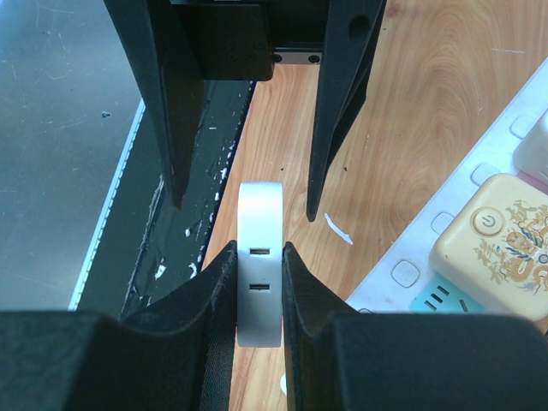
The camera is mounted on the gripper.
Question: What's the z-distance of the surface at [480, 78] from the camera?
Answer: The surface at [480, 78] sits about 29.0 centimetres away.

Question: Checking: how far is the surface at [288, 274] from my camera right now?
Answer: 10.8 centimetres, roughly.

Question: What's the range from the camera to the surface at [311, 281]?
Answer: It's 10.1 centimetres away.

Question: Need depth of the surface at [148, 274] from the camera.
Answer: 34.4 centimetres from the camera.

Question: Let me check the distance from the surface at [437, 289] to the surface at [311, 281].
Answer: Roughly 16.6 centimetres.

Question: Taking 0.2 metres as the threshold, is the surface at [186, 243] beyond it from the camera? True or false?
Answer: true

